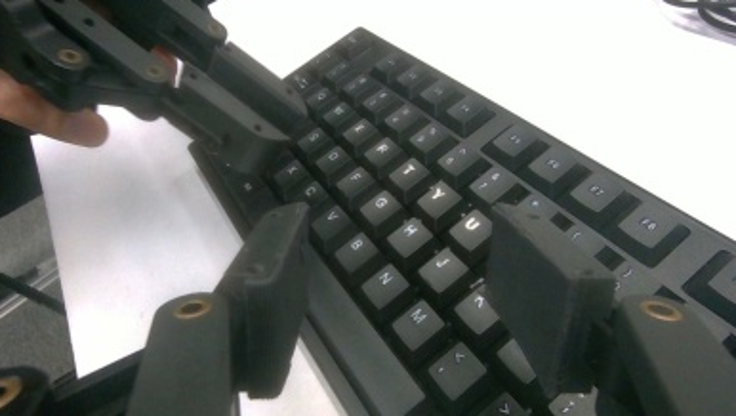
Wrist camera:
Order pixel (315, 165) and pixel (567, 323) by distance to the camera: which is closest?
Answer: pixel (567, 323)
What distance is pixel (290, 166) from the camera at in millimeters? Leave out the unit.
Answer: 197
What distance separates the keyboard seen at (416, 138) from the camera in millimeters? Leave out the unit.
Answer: 184
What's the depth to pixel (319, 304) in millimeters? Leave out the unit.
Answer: 155
